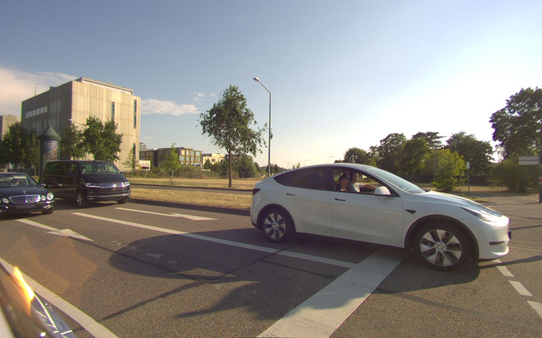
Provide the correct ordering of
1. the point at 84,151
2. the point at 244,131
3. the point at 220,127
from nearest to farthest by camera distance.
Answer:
the point at 244,131 → the point at 220,127 → the point at 84,151

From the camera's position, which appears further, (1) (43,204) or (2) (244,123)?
(2) (244,123)

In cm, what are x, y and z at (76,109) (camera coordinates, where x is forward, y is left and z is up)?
(7071, 4775, 1436)

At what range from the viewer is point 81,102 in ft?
235

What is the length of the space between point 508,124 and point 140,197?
2819 inches

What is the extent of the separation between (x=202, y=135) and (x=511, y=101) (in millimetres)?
65040

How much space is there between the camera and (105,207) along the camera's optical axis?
36.5ft

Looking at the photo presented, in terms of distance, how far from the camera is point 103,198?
11.4 m

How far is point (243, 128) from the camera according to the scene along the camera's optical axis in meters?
28.4

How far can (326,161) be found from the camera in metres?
5.50

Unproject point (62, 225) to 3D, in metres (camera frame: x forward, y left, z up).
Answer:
(7.32, 5.32, -1.46)

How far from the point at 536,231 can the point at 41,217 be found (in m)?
13.5

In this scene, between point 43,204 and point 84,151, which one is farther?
point 84,151

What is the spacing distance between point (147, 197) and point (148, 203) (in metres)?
0.92

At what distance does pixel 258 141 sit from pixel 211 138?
612 cm

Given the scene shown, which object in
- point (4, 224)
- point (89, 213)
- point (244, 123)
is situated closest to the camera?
point (4, 224)

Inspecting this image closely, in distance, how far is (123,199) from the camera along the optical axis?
12508 millimetres

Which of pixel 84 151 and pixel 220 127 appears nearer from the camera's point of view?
pixel 220 127

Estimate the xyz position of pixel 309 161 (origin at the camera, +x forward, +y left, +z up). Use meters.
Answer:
(5.67, -0.86, 0.13)

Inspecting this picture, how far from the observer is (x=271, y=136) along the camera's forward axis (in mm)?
30085

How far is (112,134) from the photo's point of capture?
49.5 metres

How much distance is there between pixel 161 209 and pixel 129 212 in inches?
43.2

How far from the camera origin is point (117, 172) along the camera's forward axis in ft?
42.0
